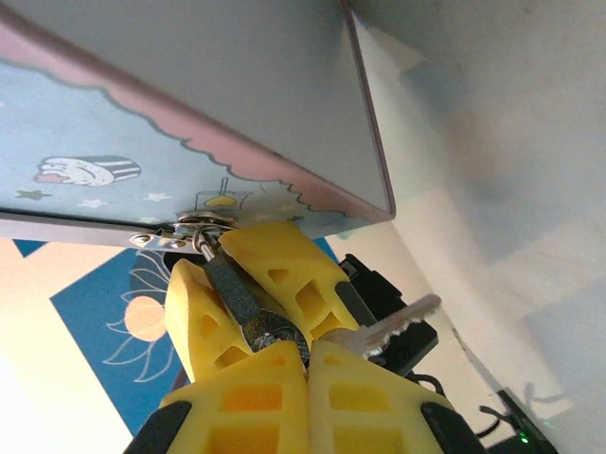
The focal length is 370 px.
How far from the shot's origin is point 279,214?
125 mm

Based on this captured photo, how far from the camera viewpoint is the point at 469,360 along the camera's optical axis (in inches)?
29.41

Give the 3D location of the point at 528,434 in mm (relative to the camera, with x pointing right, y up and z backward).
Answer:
(271, -248, -439)

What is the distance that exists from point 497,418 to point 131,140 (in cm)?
64.3

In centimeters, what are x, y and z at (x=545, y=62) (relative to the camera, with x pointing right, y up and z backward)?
(5.7, 3.8, -8.5)

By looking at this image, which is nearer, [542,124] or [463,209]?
[542,124]

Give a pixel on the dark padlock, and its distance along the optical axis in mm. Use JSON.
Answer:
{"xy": [229, 282], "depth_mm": 101}

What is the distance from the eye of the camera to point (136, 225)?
11.6 cm

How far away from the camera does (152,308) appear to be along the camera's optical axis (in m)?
0.81

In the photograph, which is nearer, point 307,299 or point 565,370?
point 307,299

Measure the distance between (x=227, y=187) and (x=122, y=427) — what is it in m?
0.91

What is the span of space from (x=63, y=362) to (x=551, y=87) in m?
0.99

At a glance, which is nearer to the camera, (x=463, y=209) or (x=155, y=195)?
(x=155, y=195)

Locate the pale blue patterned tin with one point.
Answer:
[189,104]

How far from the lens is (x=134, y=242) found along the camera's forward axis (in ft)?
0.41

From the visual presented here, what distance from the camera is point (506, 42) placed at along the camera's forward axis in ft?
0.31

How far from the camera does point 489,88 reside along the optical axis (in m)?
0.11

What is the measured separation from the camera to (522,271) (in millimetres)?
179

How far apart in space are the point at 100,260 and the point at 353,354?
0.86 m
